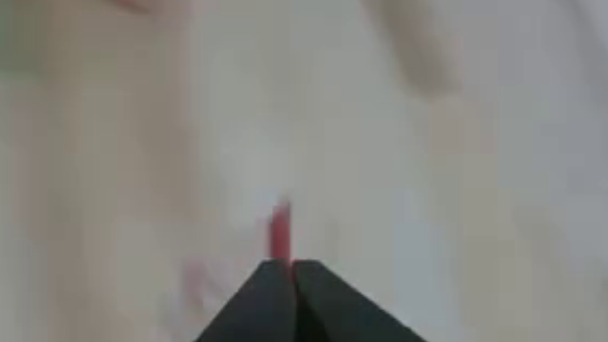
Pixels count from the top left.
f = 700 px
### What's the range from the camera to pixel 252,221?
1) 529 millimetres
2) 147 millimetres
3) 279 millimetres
3) 279 millimetres

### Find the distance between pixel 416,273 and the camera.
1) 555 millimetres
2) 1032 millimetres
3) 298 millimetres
3) 298 millimetres

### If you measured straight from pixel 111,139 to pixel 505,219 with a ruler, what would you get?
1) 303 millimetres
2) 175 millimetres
2) 175 millimetres

